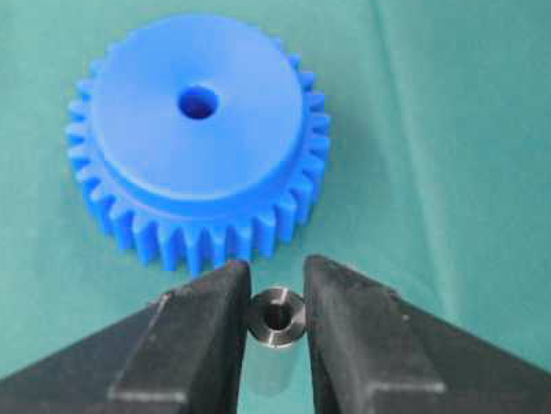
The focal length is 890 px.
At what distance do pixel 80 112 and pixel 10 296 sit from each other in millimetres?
66

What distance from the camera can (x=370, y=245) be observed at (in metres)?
0.306

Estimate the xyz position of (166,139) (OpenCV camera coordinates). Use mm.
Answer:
(-32, -20, 264)

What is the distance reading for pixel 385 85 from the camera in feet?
1.094

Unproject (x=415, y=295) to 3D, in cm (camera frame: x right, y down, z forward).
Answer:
(4.7, 2.9, 29.7)

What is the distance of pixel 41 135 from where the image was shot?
0.320 meters

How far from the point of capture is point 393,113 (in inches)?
12.94

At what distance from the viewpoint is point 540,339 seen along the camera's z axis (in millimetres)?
292

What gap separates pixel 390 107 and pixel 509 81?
0.047 metres

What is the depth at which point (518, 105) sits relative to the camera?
0.332 metres

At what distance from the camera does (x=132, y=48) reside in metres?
0.276

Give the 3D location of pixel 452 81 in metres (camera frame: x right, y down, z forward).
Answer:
(0.066, -0.047, 0.335)

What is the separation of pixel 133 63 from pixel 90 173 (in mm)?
36

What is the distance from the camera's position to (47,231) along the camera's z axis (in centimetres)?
30.6

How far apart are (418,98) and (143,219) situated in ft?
0.399

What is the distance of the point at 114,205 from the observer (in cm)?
26.6

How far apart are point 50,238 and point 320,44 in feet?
0.404

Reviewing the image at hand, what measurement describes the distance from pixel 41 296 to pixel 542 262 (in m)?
0.169
